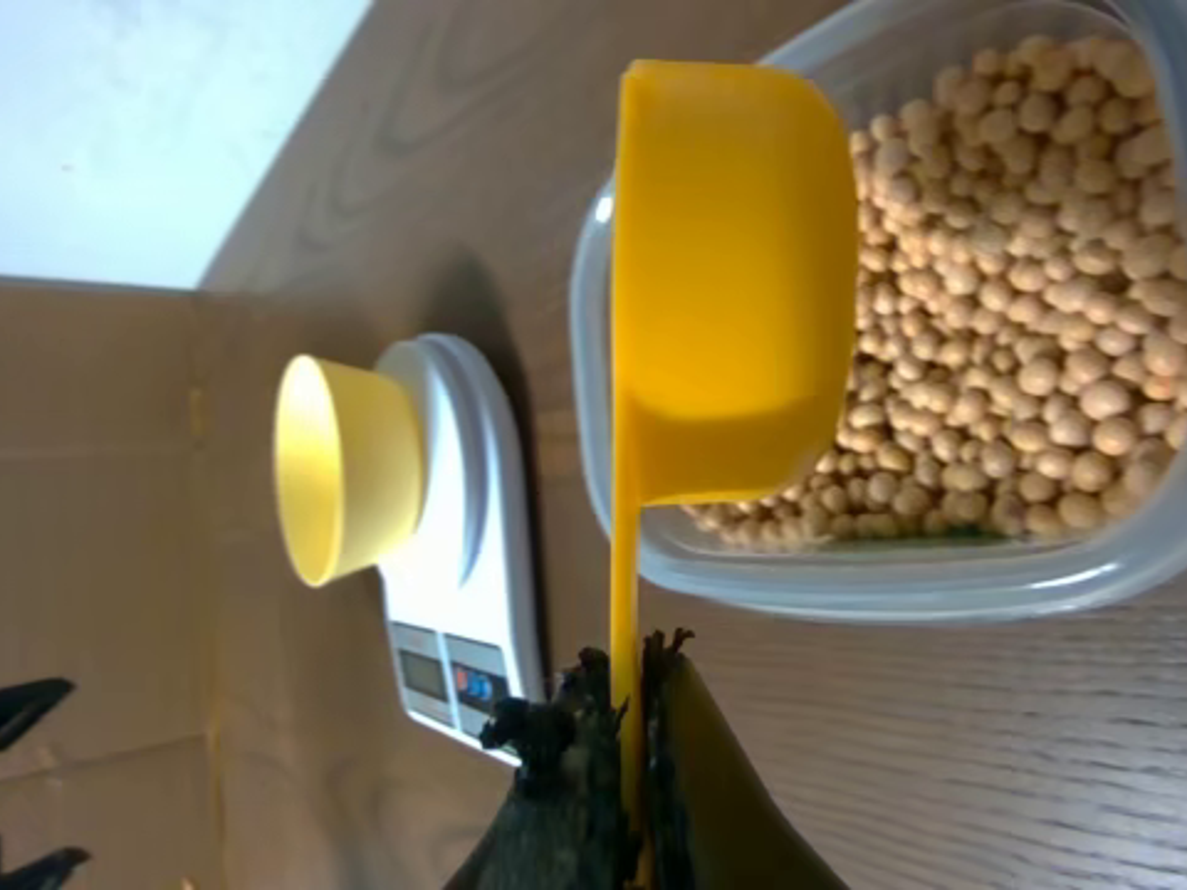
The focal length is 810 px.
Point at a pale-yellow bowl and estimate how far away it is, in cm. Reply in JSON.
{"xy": [349, 446], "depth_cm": 37.2}
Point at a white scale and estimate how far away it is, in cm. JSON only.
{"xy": [458, 572], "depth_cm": 39.2}
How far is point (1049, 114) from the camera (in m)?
0.146
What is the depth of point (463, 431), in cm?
37.9
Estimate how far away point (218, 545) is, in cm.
100.4
